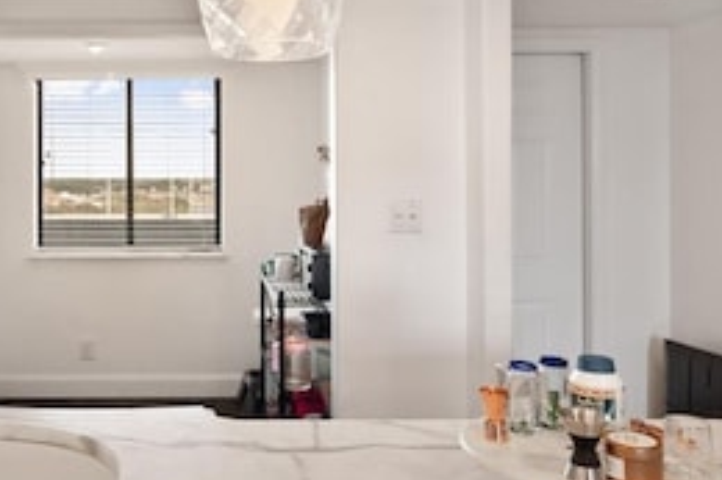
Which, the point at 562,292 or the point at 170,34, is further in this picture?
the point at 562,292

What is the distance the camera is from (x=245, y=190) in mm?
4442

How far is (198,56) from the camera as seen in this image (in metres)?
4.12

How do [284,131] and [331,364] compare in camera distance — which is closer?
[331,364]

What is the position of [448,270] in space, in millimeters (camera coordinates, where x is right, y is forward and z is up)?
(289, 3003, -106)

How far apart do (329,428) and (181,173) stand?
3.36 m

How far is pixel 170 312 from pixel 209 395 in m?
0.58

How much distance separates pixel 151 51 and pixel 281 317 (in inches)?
71.1

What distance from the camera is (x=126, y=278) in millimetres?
4297

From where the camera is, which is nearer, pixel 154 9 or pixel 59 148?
pixel 154 9

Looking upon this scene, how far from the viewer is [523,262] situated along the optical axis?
397 centimetres

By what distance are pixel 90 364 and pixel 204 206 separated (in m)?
1.25

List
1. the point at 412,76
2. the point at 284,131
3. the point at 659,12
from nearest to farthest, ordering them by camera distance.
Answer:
1. the point at 412,76
2. the point at 659,12
3. the point at 284,131

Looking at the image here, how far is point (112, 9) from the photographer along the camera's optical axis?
3.29m

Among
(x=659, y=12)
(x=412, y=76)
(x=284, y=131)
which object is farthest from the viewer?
(x=284, y=131)

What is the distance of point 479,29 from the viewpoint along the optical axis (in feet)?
9.20

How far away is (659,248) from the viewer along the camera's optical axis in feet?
13.5

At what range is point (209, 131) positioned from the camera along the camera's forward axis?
14.6 feet

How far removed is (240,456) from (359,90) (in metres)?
1.92

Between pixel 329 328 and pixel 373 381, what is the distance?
0.99 ft

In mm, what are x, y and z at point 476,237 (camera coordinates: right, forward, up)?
(382, 2916, 25)

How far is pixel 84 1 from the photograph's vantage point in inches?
128

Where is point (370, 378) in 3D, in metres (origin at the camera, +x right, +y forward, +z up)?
(-0.01, 2.95, -0.53)
